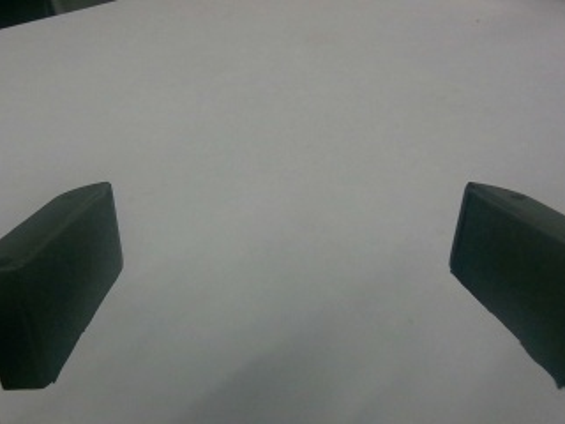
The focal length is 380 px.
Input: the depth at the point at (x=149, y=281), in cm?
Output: Looks like 14.7 centimetres.
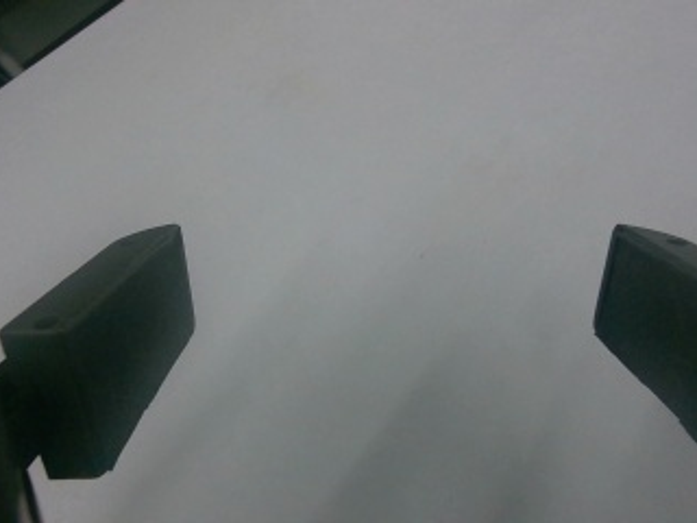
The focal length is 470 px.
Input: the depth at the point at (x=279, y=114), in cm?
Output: Looks like 23.0 centimetres.
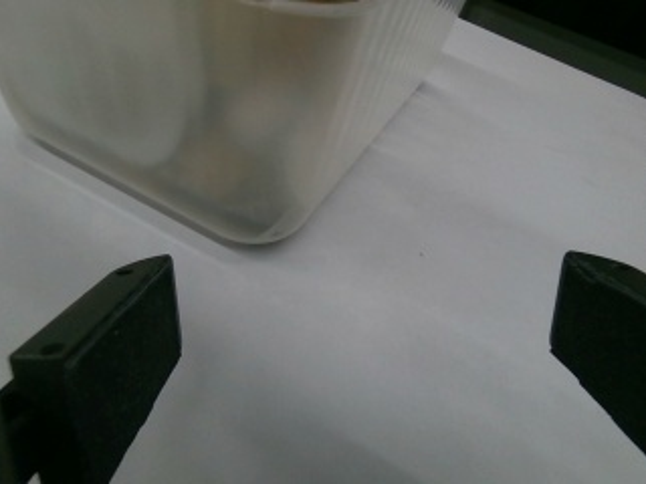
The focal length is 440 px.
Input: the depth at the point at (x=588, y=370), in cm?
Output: Looks like 8.4 centimetres.
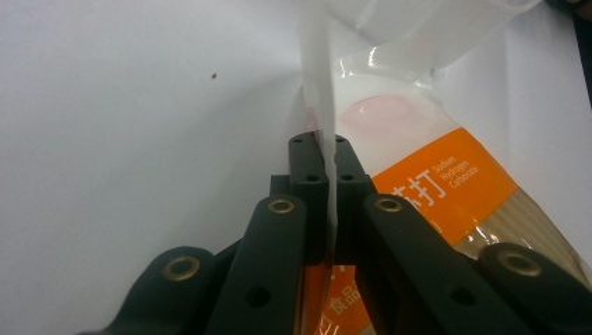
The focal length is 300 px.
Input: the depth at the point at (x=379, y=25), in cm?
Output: Looks like 17.3 centimetres.
